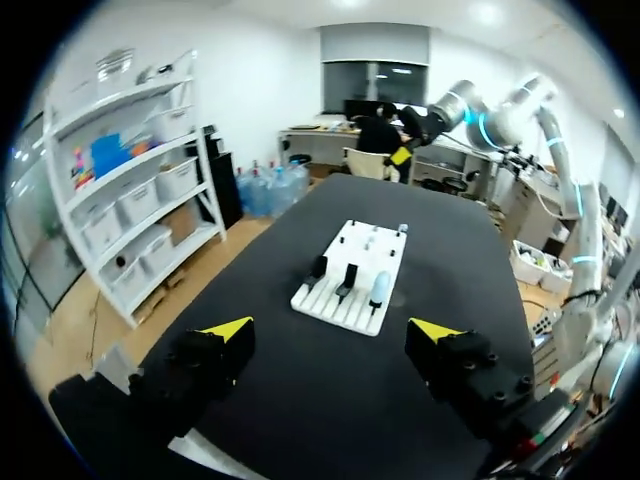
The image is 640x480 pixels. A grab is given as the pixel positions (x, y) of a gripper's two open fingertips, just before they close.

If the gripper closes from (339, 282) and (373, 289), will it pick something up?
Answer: No

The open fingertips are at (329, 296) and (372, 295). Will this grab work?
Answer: No

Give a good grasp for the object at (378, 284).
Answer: [[365, 290], [391, 298]]

